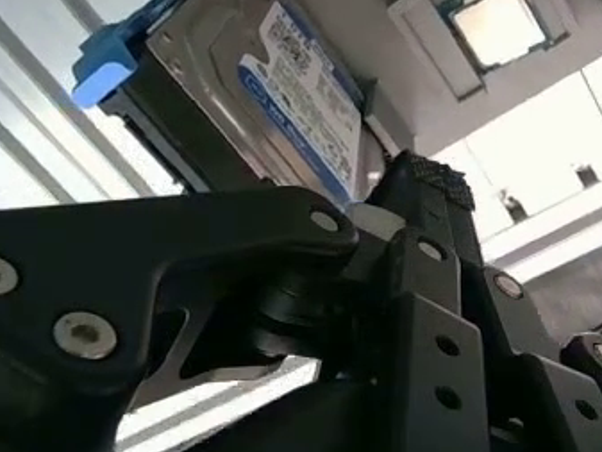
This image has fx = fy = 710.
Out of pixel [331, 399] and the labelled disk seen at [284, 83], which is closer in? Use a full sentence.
Between pixel [331, 399] and the labelled disk seen at [284, 83], the one more in the foreground is pixel [331, 399].

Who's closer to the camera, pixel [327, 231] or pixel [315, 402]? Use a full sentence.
Of pixel [327, 231] and pixel [315, 402], nearest the camera position is pixel [315, 402].

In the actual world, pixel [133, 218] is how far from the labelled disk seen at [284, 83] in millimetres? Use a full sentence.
In the real scene, pixel [133, 218] and the labelled disk seen at [284, 83] are separated by 156 mm, point to point.

